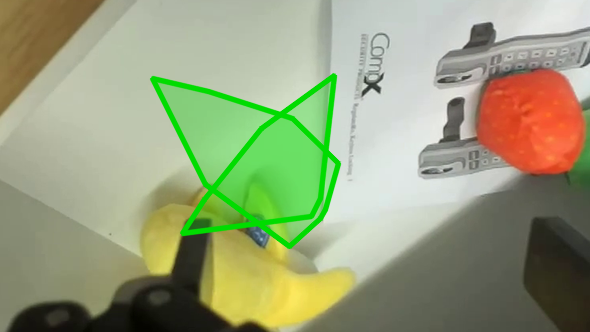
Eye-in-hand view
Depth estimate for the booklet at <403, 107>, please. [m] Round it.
About 0.31 m.

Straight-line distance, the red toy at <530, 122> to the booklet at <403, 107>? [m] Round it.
About 0.06 m.

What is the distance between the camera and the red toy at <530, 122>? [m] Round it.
About 0.30 m.

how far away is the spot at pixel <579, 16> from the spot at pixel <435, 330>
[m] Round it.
About 0.18 m.

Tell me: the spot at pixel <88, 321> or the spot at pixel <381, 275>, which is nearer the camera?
The spot at pixel <88, 321>.

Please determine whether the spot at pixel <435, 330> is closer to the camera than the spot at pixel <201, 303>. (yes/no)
No.

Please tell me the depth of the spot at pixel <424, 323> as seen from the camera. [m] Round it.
About 0.33 m.

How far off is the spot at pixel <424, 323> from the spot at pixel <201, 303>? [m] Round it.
About 0.25 m.

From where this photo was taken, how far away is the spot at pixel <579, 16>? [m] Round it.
About 0.30 m.

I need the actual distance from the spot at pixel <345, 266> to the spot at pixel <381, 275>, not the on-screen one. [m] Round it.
About 0.02 m.

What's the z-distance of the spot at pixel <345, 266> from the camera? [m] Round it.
About 0.37 m.

